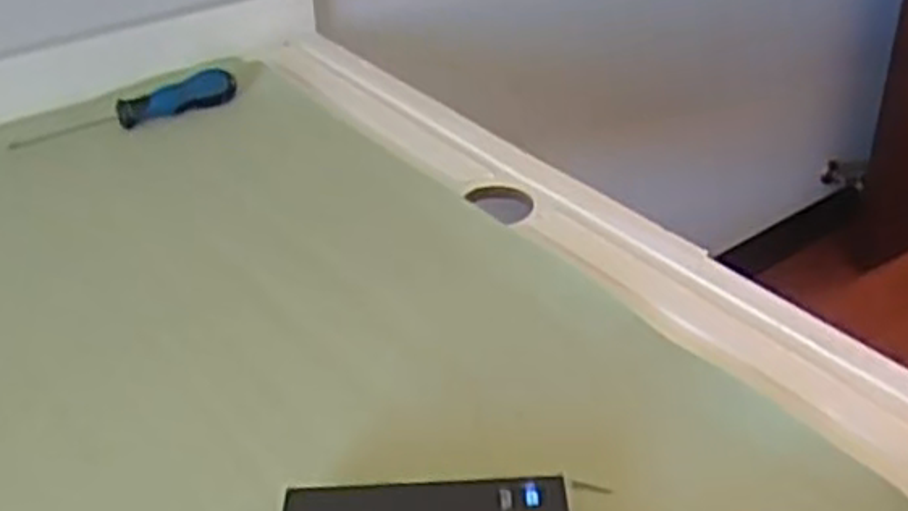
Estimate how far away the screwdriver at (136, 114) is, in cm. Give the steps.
Edges: (10, 149), (233, 75)
Real span across the line of sight ≈ 21.2 cm
Span in pixels = √((233 − 10)² + (149 − 75)²) = 235 px
Focal length ≈ 1020 px
Depth = focal length × real span ÷ span in pixels = 1020 × 21.2 ÷ 235 = 92.0 cm
